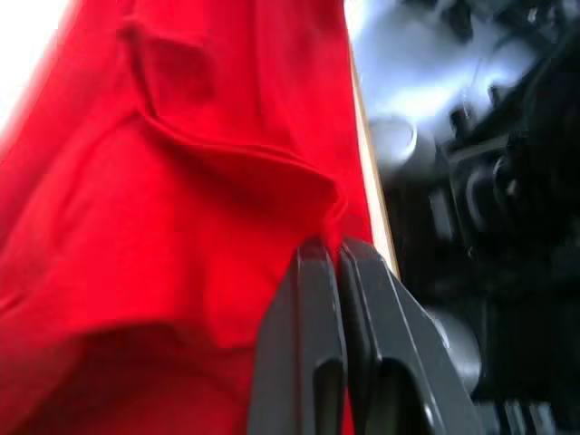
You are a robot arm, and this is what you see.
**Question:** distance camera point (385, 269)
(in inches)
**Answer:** 2.9 in

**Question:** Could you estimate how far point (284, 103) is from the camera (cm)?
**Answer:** 16.0 cm

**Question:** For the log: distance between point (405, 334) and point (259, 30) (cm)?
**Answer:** 17.0 cm

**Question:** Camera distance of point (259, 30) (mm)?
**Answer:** 180 mm

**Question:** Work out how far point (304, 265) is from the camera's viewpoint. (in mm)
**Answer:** 73 mm

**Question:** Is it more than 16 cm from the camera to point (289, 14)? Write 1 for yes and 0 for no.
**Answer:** 1

